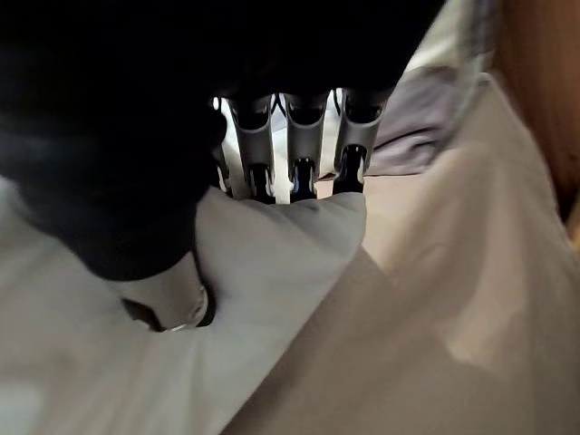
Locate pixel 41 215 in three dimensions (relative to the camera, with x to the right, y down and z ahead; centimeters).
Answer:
(-5.0, -0.3, 6.1)

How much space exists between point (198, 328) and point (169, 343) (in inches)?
0.41

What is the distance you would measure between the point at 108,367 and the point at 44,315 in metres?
0.02

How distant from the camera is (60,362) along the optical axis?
0.08m

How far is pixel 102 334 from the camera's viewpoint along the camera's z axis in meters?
0.09

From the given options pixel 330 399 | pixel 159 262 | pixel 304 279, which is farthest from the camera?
pixel 330 399

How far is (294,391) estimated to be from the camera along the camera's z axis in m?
0.16

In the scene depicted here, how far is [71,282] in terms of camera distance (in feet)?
0.28

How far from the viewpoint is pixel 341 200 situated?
0.12 m

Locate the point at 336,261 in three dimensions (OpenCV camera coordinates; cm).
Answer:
(2.5, 1.2, 11.6)

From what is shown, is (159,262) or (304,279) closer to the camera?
(159,262)

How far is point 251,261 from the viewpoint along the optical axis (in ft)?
0.32

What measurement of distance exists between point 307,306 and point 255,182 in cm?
7.4

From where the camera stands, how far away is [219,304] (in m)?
0.10

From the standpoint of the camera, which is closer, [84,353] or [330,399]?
[84,353]

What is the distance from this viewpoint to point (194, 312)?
8.9 centimetres

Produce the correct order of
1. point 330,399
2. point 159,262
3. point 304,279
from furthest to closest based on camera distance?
point 330,399, point 304,279, point 159,262

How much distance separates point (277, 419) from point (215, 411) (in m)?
0.07

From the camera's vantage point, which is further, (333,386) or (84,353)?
(333,386)

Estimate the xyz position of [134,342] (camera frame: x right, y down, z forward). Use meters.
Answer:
(-0.046, 0.036, 0.092)

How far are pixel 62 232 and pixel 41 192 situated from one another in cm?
1.1

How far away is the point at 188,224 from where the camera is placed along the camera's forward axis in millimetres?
75
